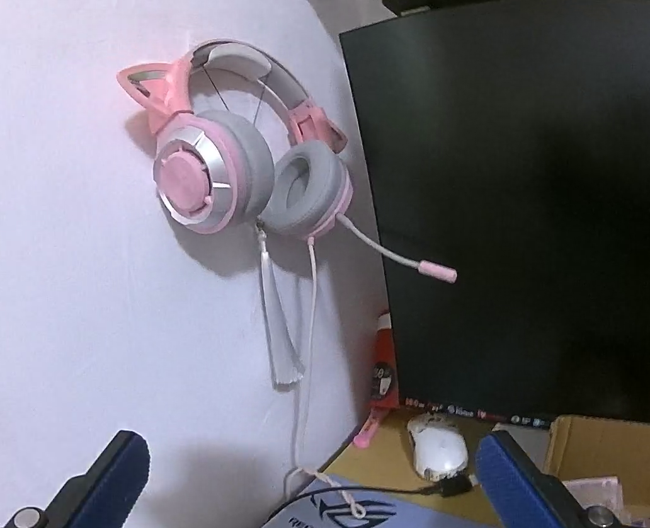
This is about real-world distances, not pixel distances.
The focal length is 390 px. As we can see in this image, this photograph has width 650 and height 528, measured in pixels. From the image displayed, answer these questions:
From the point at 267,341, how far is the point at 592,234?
1.067 feet

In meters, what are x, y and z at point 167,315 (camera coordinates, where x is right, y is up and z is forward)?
(-0.134, -0.042, 0.312)

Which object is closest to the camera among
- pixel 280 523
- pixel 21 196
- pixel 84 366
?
pixel 21 196

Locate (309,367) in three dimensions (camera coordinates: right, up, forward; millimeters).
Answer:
(-18, -124, 457)

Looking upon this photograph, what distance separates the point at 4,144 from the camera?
20.1 cm

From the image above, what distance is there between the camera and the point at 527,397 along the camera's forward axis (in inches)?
11.95

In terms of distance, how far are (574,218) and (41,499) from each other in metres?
0.459

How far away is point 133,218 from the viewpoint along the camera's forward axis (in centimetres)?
29.0

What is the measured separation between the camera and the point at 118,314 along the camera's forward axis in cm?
27.7

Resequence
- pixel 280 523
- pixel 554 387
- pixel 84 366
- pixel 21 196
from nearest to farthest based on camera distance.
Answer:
pixel 21 196 → pixel 84 366 → pixel 554 387 → pixel 280 523

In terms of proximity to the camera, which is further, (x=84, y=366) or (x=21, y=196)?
(x=84, y=366)

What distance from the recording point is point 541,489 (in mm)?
66

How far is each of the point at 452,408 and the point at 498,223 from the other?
189 mm

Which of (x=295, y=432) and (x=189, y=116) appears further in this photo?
(x=295, y=432)

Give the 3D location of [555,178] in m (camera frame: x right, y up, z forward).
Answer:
(0.166, 0.067, 0.243)

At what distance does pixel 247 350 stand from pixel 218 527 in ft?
0.641

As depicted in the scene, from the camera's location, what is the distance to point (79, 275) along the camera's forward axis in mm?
252

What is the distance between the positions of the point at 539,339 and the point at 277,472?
1.040 ft

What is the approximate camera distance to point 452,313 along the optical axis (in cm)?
32.4

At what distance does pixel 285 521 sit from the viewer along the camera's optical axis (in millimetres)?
338

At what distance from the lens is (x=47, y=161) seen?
230mm

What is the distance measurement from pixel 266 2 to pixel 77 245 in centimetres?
36.6

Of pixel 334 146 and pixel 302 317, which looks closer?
pixel 334 146
